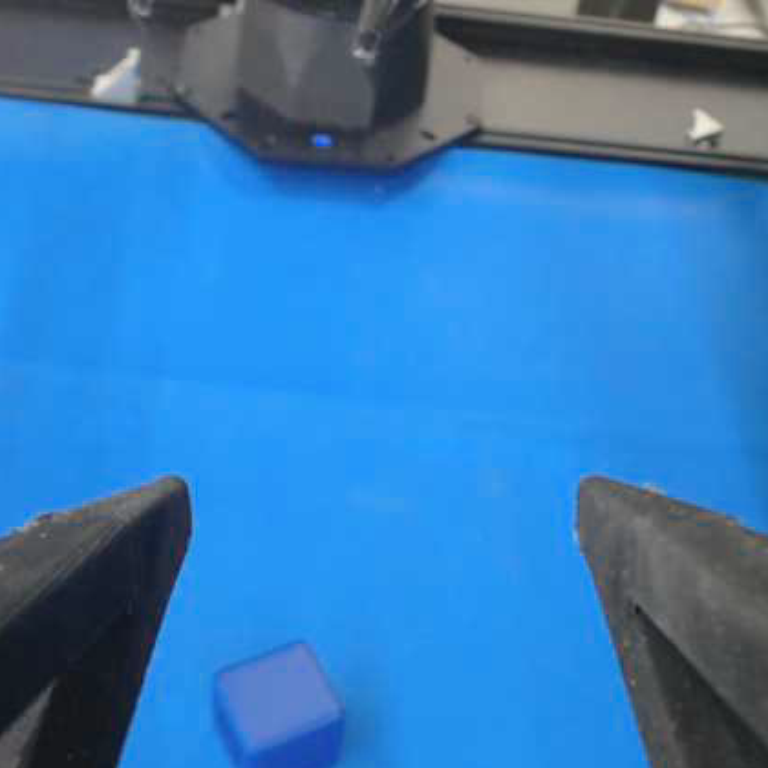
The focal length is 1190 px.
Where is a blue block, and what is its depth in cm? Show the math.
Position in the image: (278, 715)
Edge pixels: (224, 741), (337, 693)
Size in the image = sqrt((337 - 224)^2 + (741 - 693)^2) = 123 px
True size ≈ 4.7 cm
Distance from the camera = focal length * true size / size in the image = 1190 * 4.7 / 123 = 45.5 cm
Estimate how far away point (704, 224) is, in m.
0.76
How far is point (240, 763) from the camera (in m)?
0.46
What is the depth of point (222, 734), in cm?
47.2
